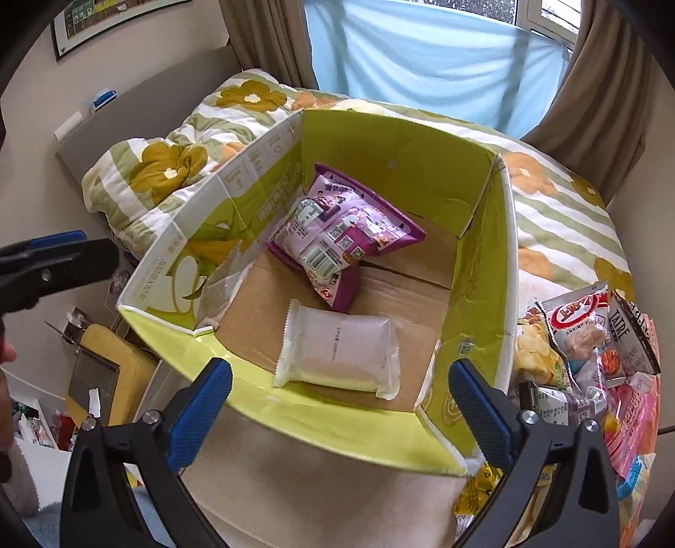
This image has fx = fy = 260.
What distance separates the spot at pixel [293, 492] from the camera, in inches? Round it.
8 in

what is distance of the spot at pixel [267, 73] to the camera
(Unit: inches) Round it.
36 in

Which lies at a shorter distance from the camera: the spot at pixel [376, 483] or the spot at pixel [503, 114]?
The spot at pixel [376, 483]

